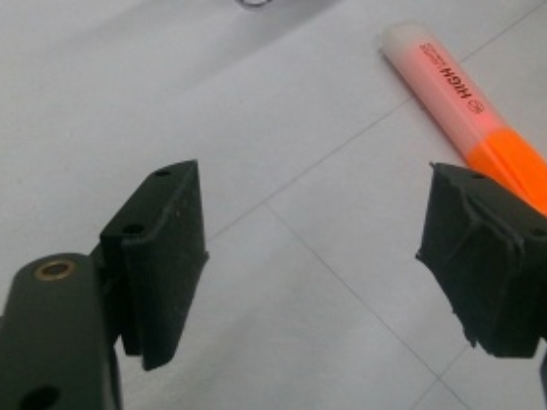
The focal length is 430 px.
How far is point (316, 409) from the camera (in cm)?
13.7
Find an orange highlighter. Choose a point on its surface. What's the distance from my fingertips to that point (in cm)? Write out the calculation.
Where the fingertips would meet: at (305, 217), depth ≈ 10.8 cm
Orange highlighter: at (500, 155), depth ≈ 17.7 cm
Ahead = object depth − fingertip depth = 17.7 − 10.8 = 6.9 cm
Right of the fingertips ≈ 8.5 cm
Down from the fingertips ≈ -2.9 cm
Total distance = √(ahead² + right² + down²) = √(6.9² + 8.5² + (-2.9)²) = 11.3 cm
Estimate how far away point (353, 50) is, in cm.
22.1
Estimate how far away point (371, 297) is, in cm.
15.7
